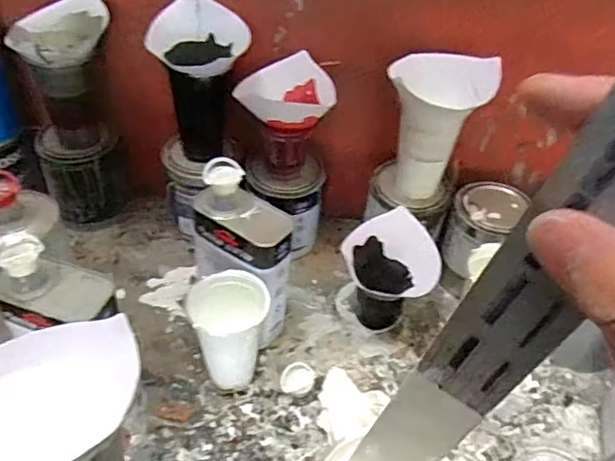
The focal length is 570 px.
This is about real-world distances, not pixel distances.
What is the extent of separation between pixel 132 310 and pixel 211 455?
22.8 centimetres

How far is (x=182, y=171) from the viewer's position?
762 millimetres

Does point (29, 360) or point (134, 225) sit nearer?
point (29, 360)

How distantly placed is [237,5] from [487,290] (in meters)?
0.59

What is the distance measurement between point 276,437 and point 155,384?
0.16m

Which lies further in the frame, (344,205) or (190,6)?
(344,205)

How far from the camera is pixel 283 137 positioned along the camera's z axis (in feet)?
2.28

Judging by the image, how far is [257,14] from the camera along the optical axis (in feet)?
2.24

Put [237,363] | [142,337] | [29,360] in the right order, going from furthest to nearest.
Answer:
[142,337]
[237,363]
[29,360]

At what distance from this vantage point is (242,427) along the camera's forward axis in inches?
25.20

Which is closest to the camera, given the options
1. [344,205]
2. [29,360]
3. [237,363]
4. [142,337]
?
[29,360]

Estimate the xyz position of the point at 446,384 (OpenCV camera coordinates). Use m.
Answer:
(0.054, 0.060, 0.222)

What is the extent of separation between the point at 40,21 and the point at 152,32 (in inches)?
5.42

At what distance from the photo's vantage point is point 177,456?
2.009 ft

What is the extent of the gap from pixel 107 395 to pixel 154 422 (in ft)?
0.94

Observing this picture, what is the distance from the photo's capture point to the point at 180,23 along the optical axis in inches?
26.90

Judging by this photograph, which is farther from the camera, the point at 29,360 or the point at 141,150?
the point at 141,150

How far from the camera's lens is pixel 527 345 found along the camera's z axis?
18.7cm

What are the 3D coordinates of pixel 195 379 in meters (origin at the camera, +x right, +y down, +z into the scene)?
(-0.135, 0.178, 0.683)

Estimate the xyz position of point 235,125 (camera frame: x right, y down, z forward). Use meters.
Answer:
(-0.096, -0.141, 0.764)

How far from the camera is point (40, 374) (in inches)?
14.91

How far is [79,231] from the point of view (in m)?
0.84

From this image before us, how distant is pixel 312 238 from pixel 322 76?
231 mm
